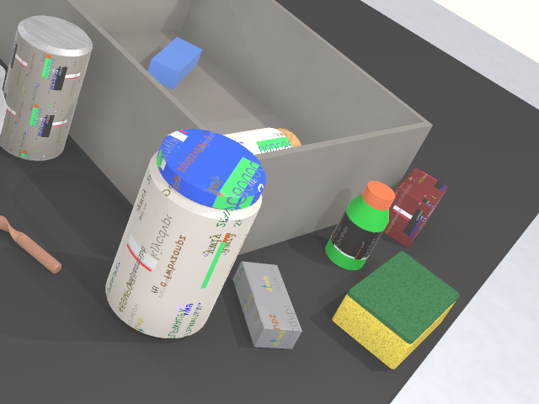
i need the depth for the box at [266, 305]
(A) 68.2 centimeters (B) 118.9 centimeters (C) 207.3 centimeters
A
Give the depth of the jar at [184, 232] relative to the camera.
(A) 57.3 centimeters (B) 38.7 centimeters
A
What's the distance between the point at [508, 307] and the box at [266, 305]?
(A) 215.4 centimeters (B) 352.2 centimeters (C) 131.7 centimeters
A
